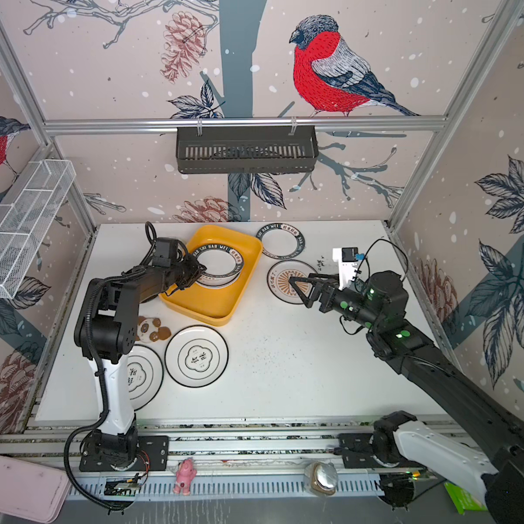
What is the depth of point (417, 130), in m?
0.97
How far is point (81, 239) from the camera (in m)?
1.23
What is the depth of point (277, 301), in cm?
100.1
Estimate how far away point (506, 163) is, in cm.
74.0
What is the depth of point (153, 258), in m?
0.84
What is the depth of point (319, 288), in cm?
65.1
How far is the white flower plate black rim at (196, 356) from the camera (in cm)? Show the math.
Edges: (174, 378), (219, 333)
Physical size ≈ 17.3 cm
Size in pixels = √((219 - 174)² + (378 - 333)²) = 64 px
Focal length ≈ 320 px
Depth = focal length · physical size / size in pixels = 320 · 17.3 / 64 = 86.5 cm
